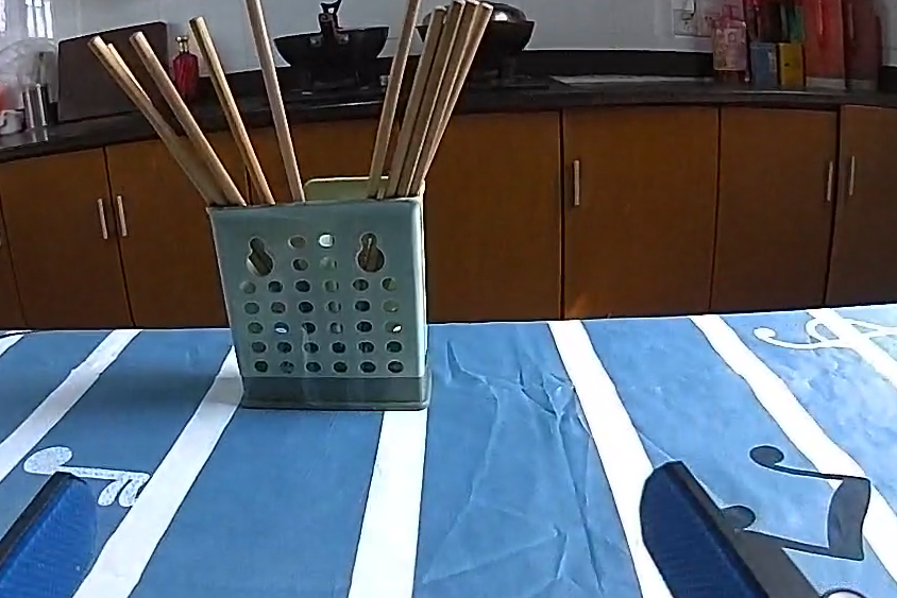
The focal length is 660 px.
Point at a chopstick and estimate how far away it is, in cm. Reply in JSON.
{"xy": [208, 158], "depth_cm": 37.4}
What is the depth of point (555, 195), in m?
1.523
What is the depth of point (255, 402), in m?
0.451
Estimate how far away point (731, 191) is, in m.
1.470
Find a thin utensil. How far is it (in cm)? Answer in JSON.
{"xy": [391, 101], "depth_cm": 34.9}
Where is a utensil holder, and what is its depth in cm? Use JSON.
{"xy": [320, 278], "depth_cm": 40.6}
